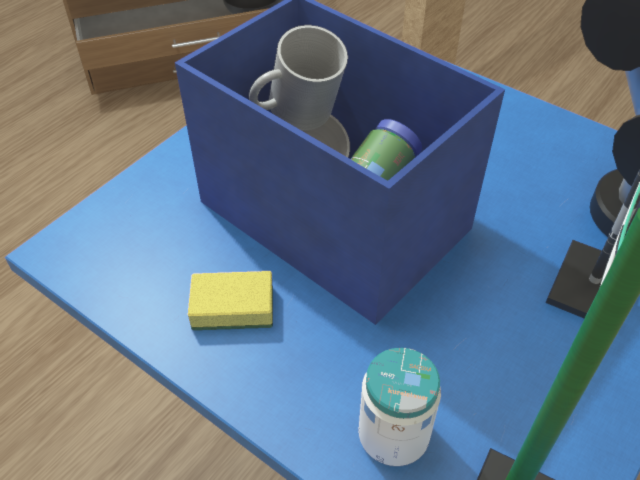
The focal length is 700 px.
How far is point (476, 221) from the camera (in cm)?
91.1
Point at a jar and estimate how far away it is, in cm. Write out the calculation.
Position in the image: (398, 406)
Edges: (361, 403), (436, 410)
Size in pixels = √((436 − 361)² + (410 − 403)²) = 75 px
Actual size ≈ 6.8 cm
Distance from the camera = focal length × actual size / size in pixels = 700 × 6.8 / 75 = 63.5 cm
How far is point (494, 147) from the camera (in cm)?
100.8
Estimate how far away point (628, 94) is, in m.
2.472
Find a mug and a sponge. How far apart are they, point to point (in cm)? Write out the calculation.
Mug: pixel (297, 91), depth ≈ 79.4 cm
Sponge: pixel (231, 300), depth ≈ 78.9 cm
Difference across the image ≈ 24.9 cm
Depth difference = 79.4 − 78.9 = 0.5 cm
Total distance = √(difference across the image² + depth difference²) = √(24.9² + 0.5²) = 24.9 cm
